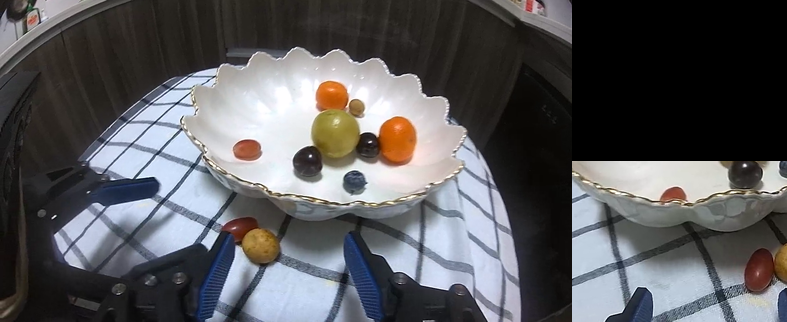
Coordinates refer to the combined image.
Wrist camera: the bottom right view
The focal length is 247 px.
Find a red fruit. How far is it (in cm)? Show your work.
Pixel: (759, 275)
Endpoints: (744, 270), (774, 270)
Apparent size = 774 - 744 = 30 px
Physical size ≈ 1.9 cm
Depth = focal length · physical size / apparent size = 247 · 1.9 / 30 = 15.6 cm
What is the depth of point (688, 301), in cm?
15.2
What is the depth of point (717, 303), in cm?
14.9
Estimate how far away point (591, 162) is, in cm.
19.4
